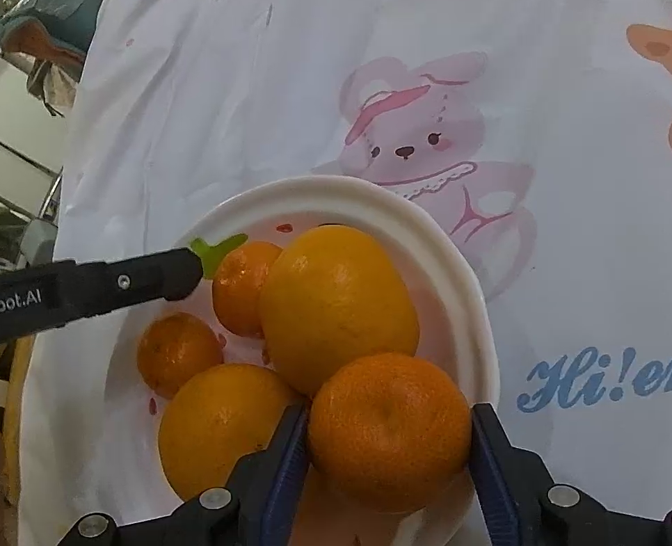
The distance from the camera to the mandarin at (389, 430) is 98 millimeters.
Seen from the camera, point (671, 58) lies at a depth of 133 millimeters.
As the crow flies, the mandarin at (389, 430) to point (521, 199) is 104 millimeters.
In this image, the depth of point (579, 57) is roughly 159 millimeters.
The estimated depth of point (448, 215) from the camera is 170 millimeters.
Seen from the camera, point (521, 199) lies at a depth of 153 millimeters.
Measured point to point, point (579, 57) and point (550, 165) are 66 millimeters apart.
